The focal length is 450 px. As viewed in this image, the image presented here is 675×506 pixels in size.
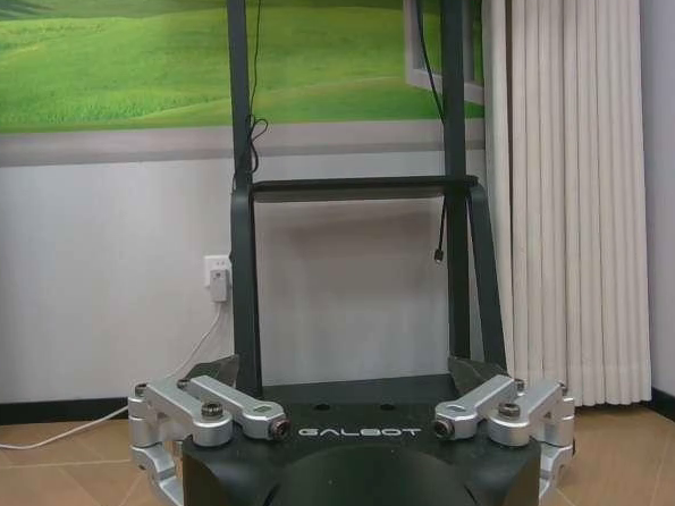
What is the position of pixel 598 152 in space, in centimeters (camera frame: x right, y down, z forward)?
(63.1, -24.3, 109.0)

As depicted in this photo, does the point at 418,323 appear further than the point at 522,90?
Yes

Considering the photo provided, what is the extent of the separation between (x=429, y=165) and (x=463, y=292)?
35.6 cm

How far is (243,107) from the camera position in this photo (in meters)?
1.027

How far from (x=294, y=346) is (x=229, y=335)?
17.7 centimetres

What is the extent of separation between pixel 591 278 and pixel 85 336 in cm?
130.9

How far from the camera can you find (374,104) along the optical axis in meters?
1.191

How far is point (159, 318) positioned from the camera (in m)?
1.168

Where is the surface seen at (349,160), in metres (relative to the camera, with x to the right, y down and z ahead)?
(0.034, -0.247, 1.192)

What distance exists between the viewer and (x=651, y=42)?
1091 millimetres

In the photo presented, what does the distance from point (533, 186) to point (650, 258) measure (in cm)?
35.6

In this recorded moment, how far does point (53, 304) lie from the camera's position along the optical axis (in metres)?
1.144

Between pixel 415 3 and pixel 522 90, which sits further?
pixel 415 3

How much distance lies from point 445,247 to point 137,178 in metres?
0.836

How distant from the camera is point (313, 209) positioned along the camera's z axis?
118.7 cm

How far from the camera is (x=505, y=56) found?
1.076 m

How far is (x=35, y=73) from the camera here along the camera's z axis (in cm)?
111.7

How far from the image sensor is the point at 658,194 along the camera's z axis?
1097 mm

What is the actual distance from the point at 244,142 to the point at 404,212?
0.460 metres

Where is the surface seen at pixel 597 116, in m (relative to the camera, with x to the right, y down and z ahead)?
(0.626, -0.330, 1.087)
